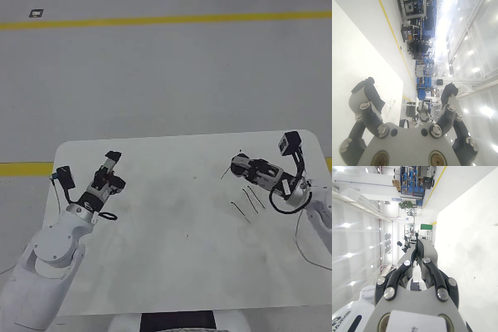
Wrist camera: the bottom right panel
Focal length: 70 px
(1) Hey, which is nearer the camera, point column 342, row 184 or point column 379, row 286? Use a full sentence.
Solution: Comparing point column 342, row 184 with point column 379, row 286, the nearer to the camera is point column 379, row 286.
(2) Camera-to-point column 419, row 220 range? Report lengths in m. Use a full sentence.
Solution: The estimated depth of point column 419, row 220 from the camera is 5.50 m.
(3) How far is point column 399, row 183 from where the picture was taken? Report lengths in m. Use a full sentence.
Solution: Point column 399, row 183 appears at a camera distance of 3.53 m.
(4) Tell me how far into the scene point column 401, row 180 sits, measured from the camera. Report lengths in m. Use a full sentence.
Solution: Judging by eye, point column 401, row 180 is 3.54 m from the camera.
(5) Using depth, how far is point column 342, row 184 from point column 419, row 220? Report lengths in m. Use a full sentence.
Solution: Measured in 3D, the distance from point column 342, row 184 to point column 419, row 220 is 4.48 m.
